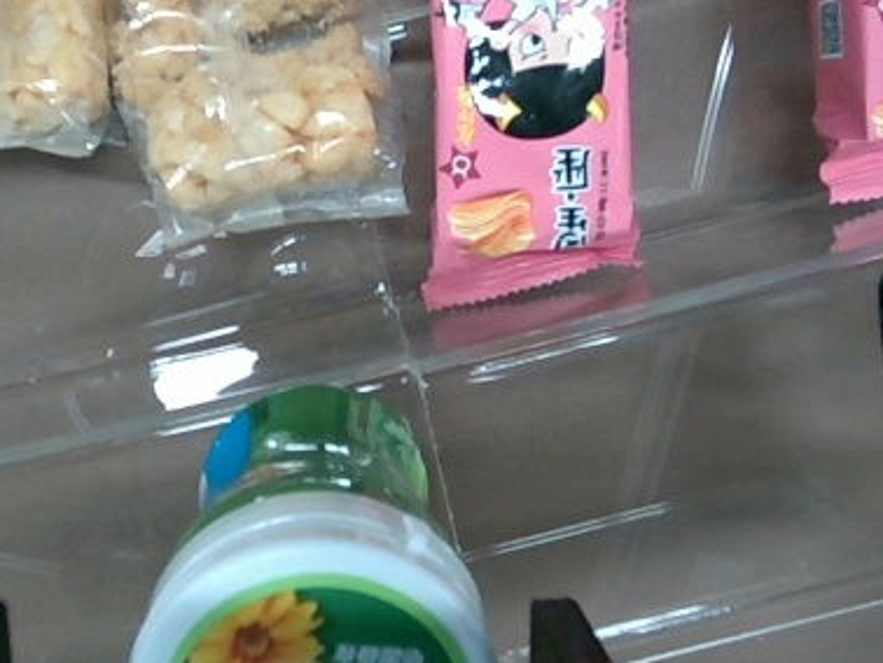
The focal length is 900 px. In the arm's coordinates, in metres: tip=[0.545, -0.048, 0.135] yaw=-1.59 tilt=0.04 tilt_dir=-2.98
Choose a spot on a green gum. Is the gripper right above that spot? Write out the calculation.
Green gum: at (314, 661)
Going straight down, the gripper lands at: (278, 611)
Offset right in the image ~ 0.007 m
Offset up in the image ~ 0.007 m (measured parallel to the ground, though from here the point appears below the landing spot)
Image right, in the arm's axes = (cos(yaw), sin(yaw)) = (cos(-1.59), sin(-1.59)) = (-0.019, -1.000)
Image up, in the arm's axes = (-sin(yaw), cos(yaw)) = (1.000, -0.019)
Move = offset right * image right + offset up * image up = 0.007 * (-0.019, -1.000) + 0.007 * (1.000, -0.019) = (0.007, -0.007) m
New position = tip + move = (0.545, -0.048) + (0.007, -0.007) = (0.552, -0.055) m
Distance to move = sqrt(0.007**2 + (-0.007)**2) = 0.010 m
Lined up (within 0.02 m)? 0.010 < 0.02, so yes
